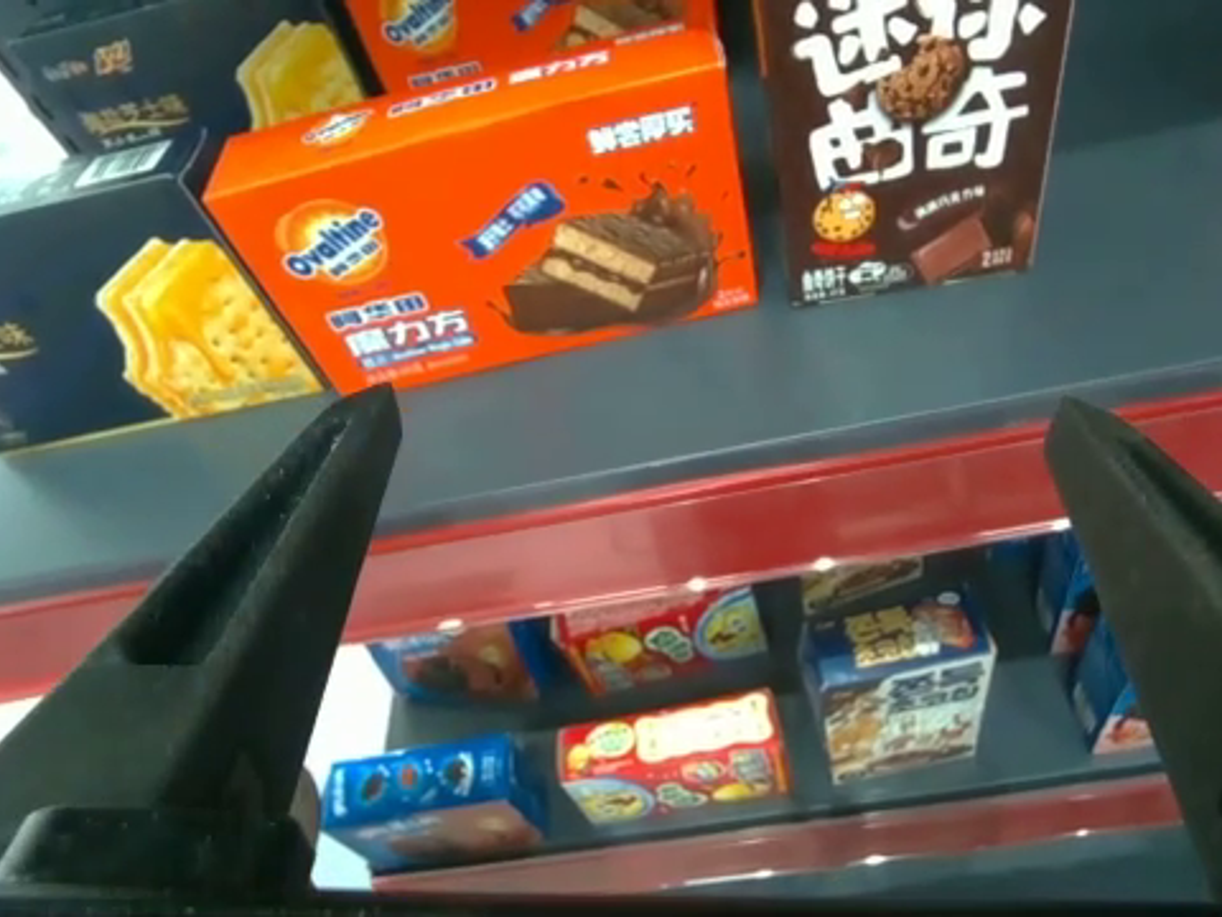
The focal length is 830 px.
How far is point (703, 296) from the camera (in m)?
0.321
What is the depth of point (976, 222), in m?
0.296
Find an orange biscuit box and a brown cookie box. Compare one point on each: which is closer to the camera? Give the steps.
Orange biscuit box: at (479, 225), depth ≈ 28.4 cm
Brown cookie box: at (907, 80), depth ≈ 25.5 cm
Compare the depths: 25.5 < 28.4
Closer: brown cookie box
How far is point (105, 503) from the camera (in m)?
0.338
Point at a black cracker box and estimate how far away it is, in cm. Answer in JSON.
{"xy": [54, 301], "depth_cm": 31.1}
